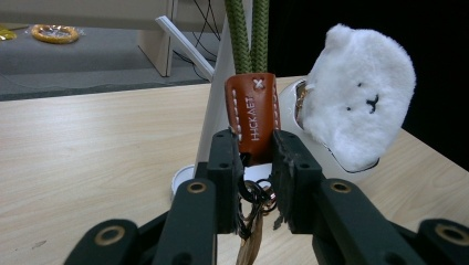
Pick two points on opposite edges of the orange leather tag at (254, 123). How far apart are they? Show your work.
Physical size ~ 3.5 cm
Edges: (248, 74), (259, 164)
Size in the image = sqrt((259 - 248)**2 + (164 - 74)**2) = 91 px
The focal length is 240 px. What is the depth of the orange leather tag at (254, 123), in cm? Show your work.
Distance from the camera = focal length * physical size / size in the image = 240 * 3.5 / 91 = 9.2 cm
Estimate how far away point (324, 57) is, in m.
0.23
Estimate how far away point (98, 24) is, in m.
1.31
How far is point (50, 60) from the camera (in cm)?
150.8
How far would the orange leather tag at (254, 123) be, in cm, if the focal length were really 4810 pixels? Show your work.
Distance from the camera = focal length * physical size / size in the image = 4810 * 3.5 / 91 = 185.0 cm
